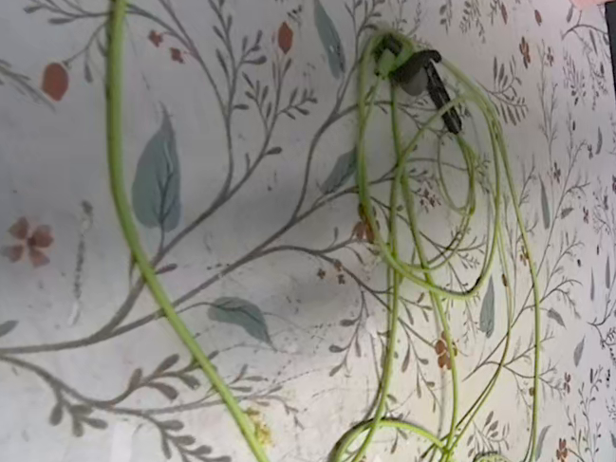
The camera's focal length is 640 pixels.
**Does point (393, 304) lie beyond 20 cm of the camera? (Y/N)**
Y.

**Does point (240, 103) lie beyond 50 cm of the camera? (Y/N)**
N.

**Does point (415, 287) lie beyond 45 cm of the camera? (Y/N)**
N.

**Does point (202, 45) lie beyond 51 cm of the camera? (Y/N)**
N.

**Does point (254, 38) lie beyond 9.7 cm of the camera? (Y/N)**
Y.

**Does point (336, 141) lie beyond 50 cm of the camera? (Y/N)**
N.

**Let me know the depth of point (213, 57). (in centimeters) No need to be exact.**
22

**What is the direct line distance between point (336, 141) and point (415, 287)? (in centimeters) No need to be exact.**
7

